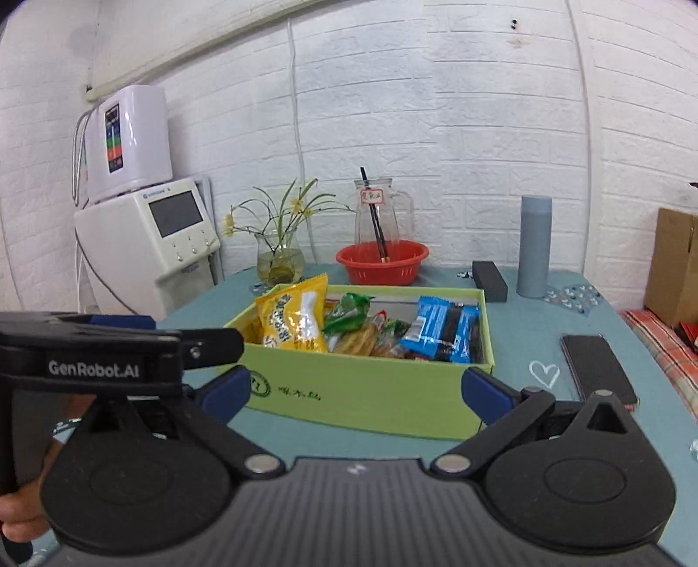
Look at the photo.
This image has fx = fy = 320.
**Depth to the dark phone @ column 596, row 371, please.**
316 millimeters.

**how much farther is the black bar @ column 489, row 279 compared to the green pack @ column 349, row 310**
232 millimeters.

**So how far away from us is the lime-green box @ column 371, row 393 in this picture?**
290 millimeters.

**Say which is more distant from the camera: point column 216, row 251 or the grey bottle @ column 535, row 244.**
Point column 216, row 251.

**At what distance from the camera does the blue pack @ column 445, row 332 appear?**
316 millimeters.

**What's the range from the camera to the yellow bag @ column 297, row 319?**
332 millimeters.

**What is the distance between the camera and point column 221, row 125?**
741 millimeters.

